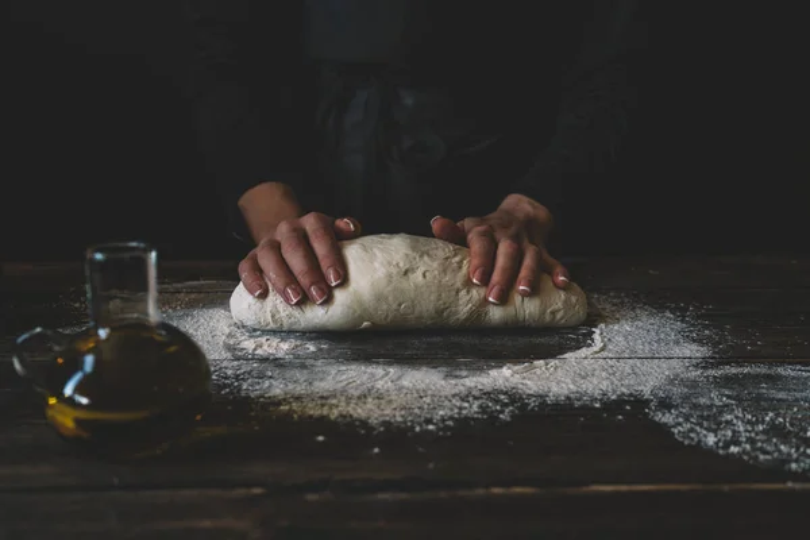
the olive oil in bottle_width (mm) = 130
